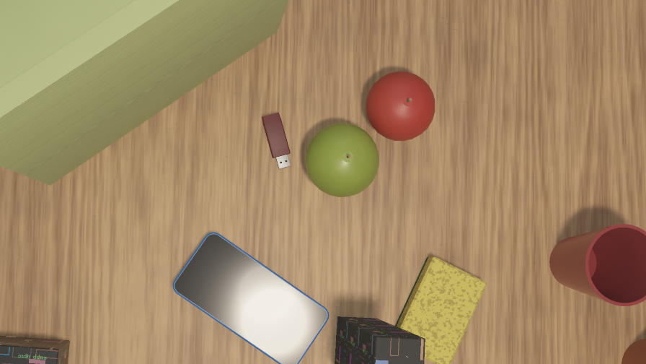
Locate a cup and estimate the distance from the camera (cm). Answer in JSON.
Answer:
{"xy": [606, 263], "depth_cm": 91.1}

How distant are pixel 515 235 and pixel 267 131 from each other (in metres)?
0.272

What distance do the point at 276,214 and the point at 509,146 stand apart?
0.813 ft

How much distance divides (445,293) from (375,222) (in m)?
0.097

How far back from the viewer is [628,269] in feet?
2.862

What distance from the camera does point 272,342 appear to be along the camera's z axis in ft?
2.873

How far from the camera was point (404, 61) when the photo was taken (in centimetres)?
92.0

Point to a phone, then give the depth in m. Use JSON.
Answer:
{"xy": [250, 300], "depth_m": 0.876}

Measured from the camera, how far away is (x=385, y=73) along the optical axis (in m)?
0.917

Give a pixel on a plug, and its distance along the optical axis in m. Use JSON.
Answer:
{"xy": [277, 139], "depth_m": 0.890}

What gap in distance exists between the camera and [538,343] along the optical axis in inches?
36.21

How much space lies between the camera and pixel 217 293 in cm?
87.2

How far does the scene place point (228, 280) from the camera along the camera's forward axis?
874mm

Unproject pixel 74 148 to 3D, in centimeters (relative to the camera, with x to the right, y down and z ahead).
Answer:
(-21.0, -2.8, 77.1)

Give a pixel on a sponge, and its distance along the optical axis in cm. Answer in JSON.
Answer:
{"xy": [440, 308], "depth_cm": 88.2}

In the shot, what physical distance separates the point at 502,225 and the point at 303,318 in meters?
0.223

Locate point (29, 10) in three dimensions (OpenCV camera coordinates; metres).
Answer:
(-0.173, -0.101, 0.536)

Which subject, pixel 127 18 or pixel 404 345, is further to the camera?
pixel 404 345

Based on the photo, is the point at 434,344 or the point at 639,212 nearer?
the point at 434,344

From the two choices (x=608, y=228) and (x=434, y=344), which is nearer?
(x=608, y=228)

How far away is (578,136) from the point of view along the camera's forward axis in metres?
0.940
